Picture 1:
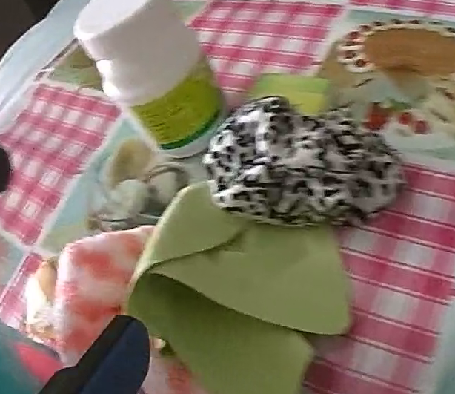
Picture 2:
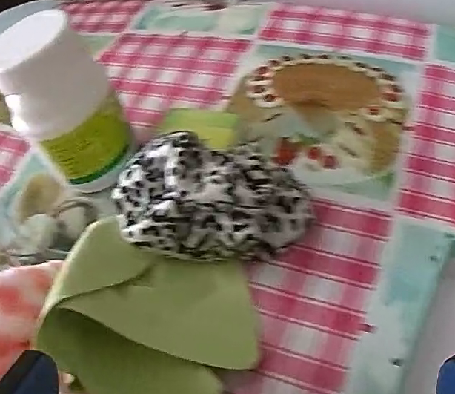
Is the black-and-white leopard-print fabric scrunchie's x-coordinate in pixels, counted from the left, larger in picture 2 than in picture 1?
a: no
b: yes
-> a
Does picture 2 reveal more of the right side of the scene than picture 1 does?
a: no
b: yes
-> b
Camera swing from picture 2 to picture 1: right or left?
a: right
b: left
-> b
